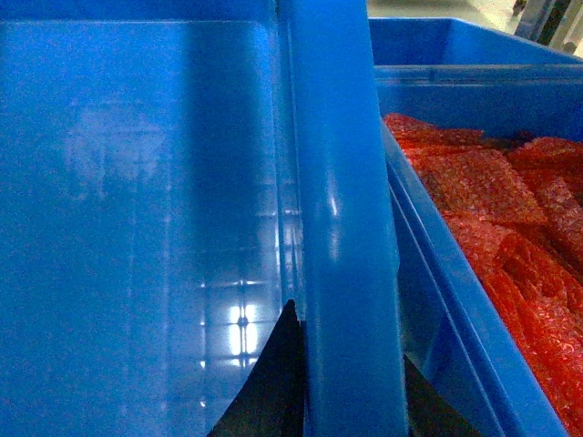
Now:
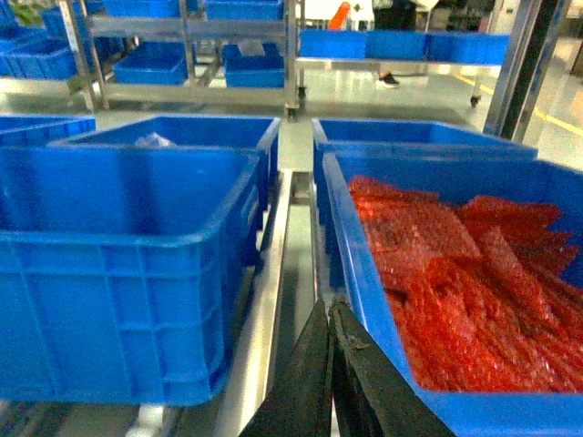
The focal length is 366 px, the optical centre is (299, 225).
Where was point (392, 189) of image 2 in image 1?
[431, 129]
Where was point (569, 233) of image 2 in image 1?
out of view
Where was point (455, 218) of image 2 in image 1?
[509, 166]
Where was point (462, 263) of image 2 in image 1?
[524, 229]
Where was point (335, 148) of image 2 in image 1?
hidden
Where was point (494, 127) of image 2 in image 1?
[531, 28]
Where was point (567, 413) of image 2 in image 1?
out of view
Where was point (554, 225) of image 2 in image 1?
out of view
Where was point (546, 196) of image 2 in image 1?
out of view
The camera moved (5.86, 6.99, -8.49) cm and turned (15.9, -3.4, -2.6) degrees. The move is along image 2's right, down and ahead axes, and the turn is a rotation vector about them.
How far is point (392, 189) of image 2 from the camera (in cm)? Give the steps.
In image 1: (431, 129)
Lens distortion: small
Without the rotation = (431, 129) rotated by (-15.9, 3.4, 2.6) degrees = (454, 238)
Parallax in x = 454 − 392 = 62 px
Pixels from centre = 454 − 299 = 155 px
Depth = (focal length × move right − pixels from centre × move ahead) ÷ parallax = (366 × 5.86 − 155 × (-8.49)) ÷ 62 = (2144.76 − (-1315.95)) ÷ 62 = 3460.71 ÷ 62 = 55.8 cm
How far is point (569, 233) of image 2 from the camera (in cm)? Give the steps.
In image 1: out of view, so can't triangulate
Depth by eye ≈ 49.6 cm
